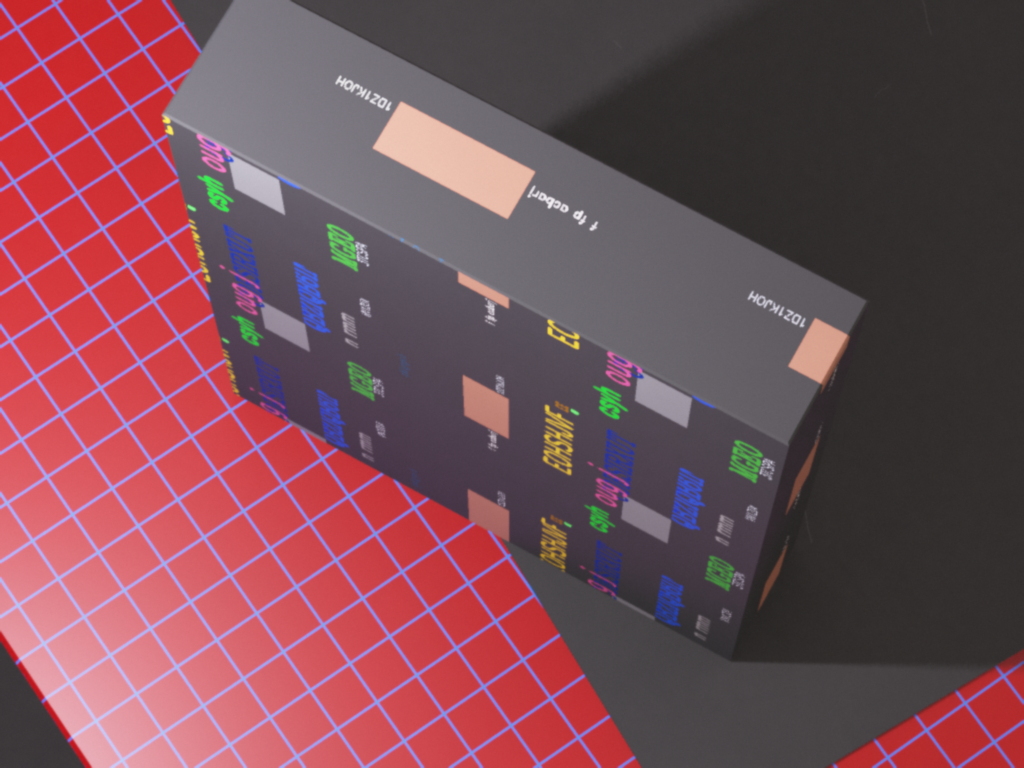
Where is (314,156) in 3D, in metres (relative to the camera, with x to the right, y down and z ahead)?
(-0.060, -0.069, 1.078)

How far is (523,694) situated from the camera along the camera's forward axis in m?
1.332

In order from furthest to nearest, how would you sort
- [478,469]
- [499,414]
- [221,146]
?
[478,469] → [499,414] → [221,146]

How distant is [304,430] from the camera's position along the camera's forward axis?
1.358m

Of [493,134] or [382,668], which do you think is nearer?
[493,134]

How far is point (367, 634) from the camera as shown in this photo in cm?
133.9

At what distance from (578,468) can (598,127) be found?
0.777 feet

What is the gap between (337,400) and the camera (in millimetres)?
1288

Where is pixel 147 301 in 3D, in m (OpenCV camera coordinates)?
(-0.141, -0.032, 1.377)

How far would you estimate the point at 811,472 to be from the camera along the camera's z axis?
121.9cm

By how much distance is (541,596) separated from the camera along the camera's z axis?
4.401 feet

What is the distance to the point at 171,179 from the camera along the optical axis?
1392 mm

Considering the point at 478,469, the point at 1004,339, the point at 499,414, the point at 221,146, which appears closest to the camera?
the point at 221,146

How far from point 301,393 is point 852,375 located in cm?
21.7

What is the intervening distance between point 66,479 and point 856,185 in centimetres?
32.8

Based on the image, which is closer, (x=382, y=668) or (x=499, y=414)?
(x=499, y=414)

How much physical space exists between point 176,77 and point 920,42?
0.968 ft

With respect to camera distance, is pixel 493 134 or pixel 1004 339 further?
pixel 1004 339

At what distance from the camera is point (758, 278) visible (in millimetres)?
1066

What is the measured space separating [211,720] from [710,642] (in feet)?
0.620

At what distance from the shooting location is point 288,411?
1.344 m

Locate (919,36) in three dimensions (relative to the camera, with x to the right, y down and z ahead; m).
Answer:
(0.162, -0.138, 1.408)

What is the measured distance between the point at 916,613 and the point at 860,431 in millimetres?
74
